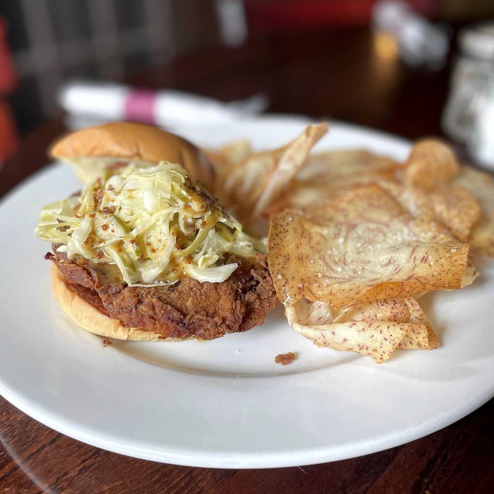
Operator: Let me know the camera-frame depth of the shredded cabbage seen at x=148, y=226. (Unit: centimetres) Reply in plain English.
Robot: From the viewpoint of this photo, the shredded cabbage seen at x=148, y=226 is 39.0 cm away.
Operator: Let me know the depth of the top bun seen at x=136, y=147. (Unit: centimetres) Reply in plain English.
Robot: From the viewpoint of this photo, the top bun seen at x=136, y=147 is 44.2 cm away.
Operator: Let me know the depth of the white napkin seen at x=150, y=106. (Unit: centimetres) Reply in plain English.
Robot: From the viewpoint of this photo, the white napkin seen at x=150, y=106 is 64.9 cm away.
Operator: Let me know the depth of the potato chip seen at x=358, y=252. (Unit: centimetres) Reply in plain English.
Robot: From the viewpoint of this photo, the potato chip seen at x=358, y=252 is 41.0 cm away.
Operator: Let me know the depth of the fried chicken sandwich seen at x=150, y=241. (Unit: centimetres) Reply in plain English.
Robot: From the viewpoint of this photo, the fried chicken sandwich seen at x=150, y=241 is 39.2 cm away.
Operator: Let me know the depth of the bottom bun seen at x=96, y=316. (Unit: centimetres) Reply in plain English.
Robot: From the viewpoint of this photo, the bottom bun seen at x=96, y=316 is 39.0 cm away.
